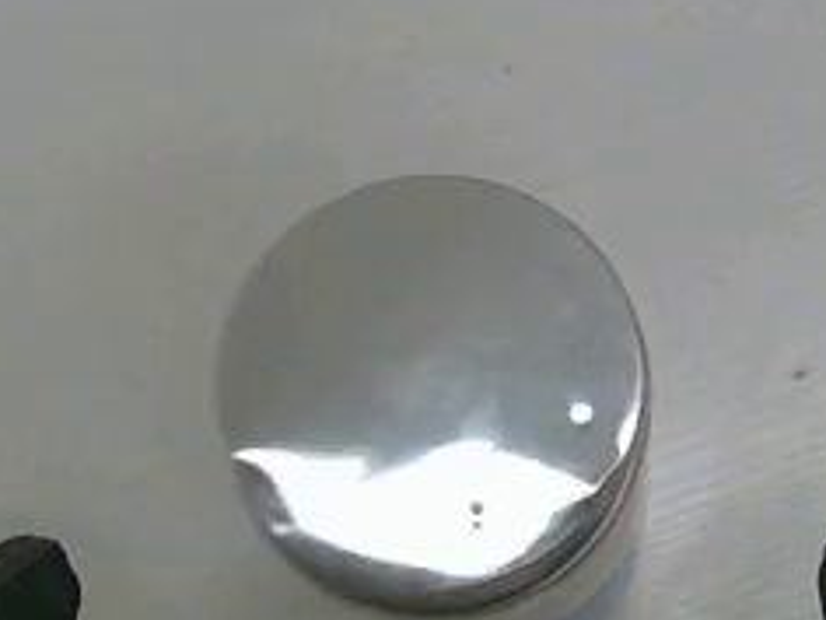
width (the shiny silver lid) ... 5.8 cm
